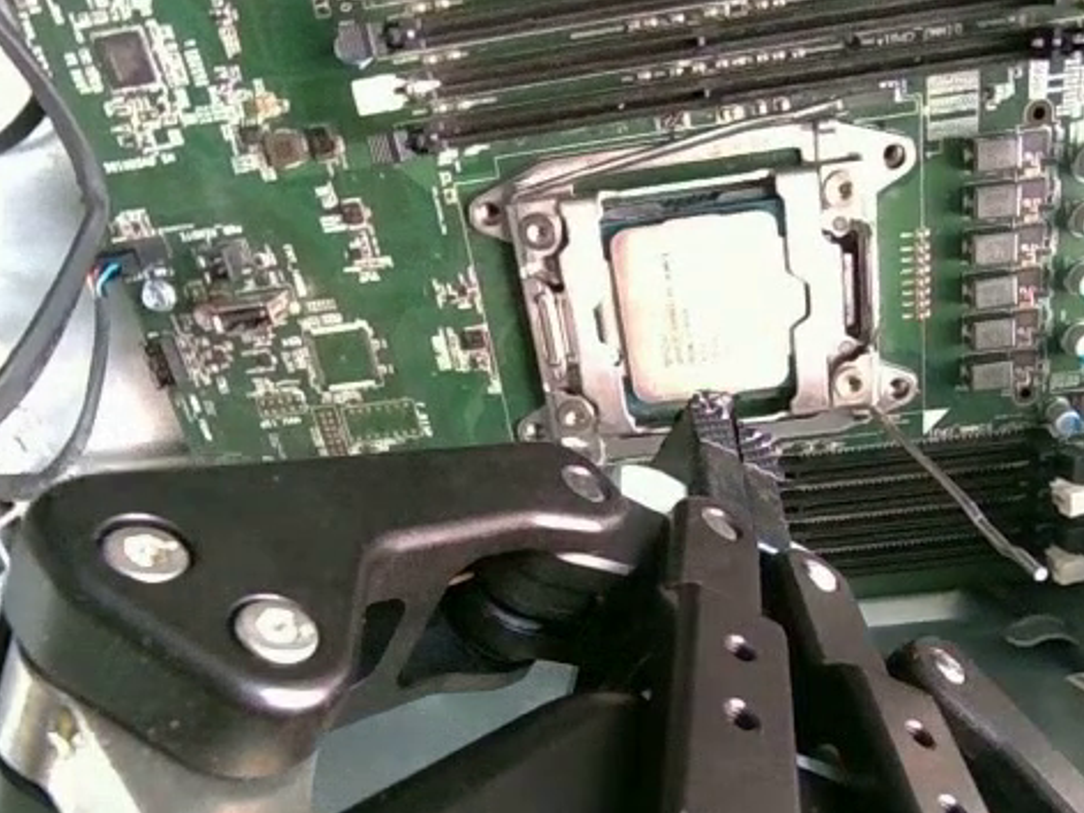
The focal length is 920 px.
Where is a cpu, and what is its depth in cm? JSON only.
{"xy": [705, 321], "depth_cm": 21.7}
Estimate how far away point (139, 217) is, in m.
0.22
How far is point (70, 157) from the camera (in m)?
0.20
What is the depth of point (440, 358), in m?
0.23
